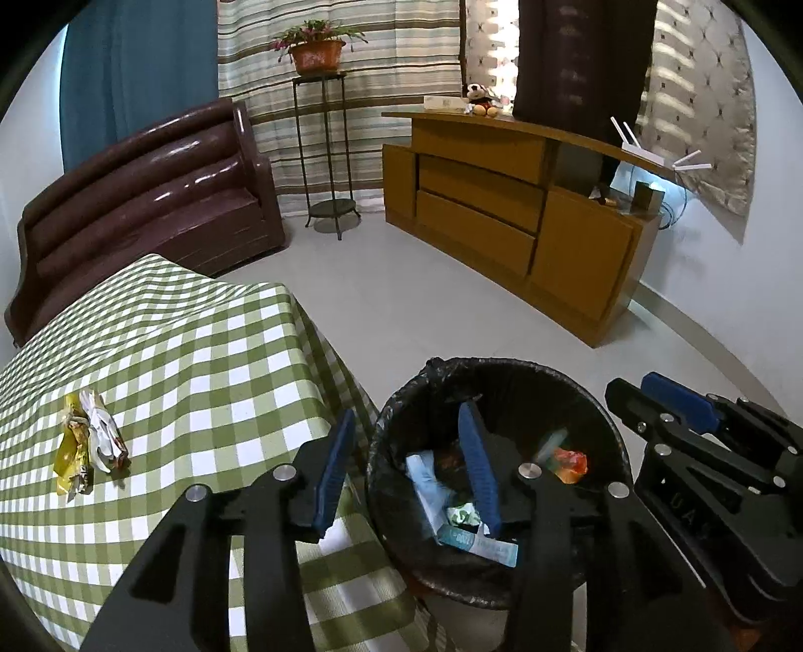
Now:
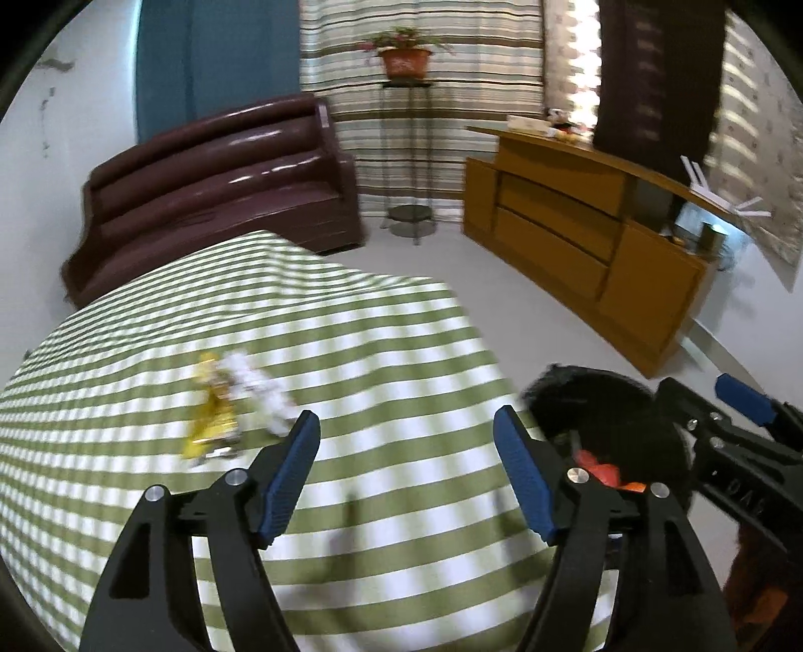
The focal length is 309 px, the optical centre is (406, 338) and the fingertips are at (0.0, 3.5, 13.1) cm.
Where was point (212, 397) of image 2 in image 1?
[73, 436]
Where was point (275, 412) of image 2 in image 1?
[98, 451]
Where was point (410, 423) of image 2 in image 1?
[203, 457]
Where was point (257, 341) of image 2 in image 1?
[109, 377]
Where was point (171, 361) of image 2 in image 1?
[57, 405]
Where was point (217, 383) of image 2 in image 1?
[74, 424]
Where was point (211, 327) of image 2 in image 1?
[84, 366]
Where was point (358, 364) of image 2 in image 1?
[174, 393]
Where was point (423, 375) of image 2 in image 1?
[228, 400]
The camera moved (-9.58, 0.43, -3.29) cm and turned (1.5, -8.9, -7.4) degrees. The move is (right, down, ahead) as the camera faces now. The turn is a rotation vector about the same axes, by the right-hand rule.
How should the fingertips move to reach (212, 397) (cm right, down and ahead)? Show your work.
In image 1: (73, 436)
Lens distortion: too large to triangulate
Depth by eye ≈ 17.1 cm
Right of the camera ≈ -12.7 cm
Down from the camera ≈ 3.9 cm
From the fingertips = (right, down, depth) − fingertips = (-12.7, 3.9, 17.1) − (0.0, 3.5, 13.1) = (-12.7, 0.4, 4.0) cm
If I closed now, would that point be between the fingertips? no
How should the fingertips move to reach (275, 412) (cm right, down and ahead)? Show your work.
In image 1: (98, 451)
Lens distortion: too large to triangulate
Depth by eye ≈ 16.0 cm
Right of the camera ≈ -7.4 cm
Down from the camera ≈ 4.2 cm
From the fingertips = (right, down, depth) − fingertips = (-7.4, 4.2, 16.0) − (0.0, 3.5, 13.1) = (-7.4, 0.7, 2.9) cm
If I closed now, would that point be between the fingertips? no
